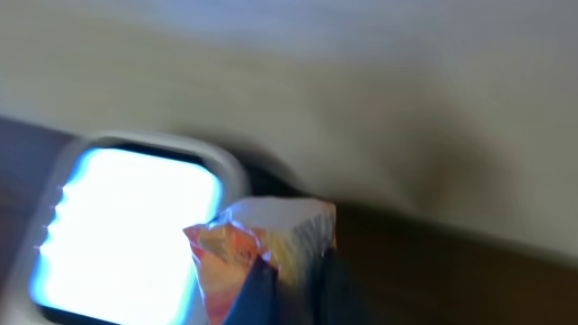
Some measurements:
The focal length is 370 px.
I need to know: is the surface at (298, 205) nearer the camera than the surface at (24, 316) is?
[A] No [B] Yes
[B]
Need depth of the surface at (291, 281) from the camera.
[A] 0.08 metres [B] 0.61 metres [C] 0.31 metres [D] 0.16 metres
[A]
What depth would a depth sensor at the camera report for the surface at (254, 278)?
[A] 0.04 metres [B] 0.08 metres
[B]
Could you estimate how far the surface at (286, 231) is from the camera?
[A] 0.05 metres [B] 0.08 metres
[B]
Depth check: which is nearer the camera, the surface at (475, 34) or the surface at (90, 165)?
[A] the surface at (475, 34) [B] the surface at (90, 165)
[A]
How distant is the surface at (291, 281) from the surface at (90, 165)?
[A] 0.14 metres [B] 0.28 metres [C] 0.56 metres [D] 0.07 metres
[A]
